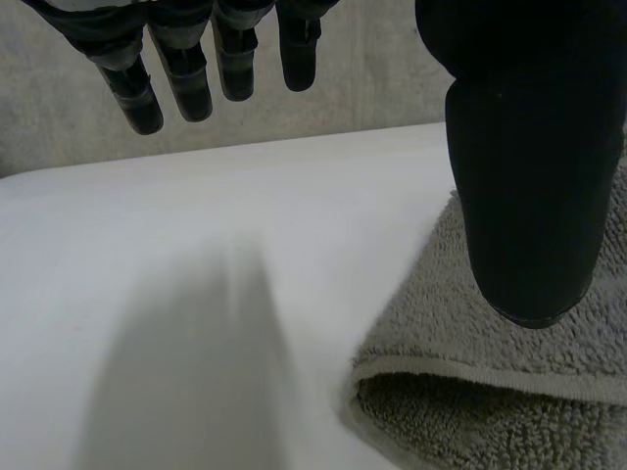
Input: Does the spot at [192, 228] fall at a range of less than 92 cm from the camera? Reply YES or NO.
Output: YES.
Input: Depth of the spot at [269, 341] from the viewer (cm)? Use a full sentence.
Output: Relative to the camera, the spot at [269, 341] sits at a depth of 25.3 cm.
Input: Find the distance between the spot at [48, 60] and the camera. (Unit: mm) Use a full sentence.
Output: The range from the camera to the spot at [48, 60] is 525 mm.
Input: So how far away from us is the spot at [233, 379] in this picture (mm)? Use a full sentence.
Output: In camera coordinates, the spot at [233, 379] has a depth of 226 mm.
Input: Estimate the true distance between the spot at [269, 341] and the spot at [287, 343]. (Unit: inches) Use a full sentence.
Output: Going straight from the spot at [269, 341] to the spot at [287, 343] covers 0.5 in.
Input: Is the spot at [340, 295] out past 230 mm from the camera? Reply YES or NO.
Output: YES.
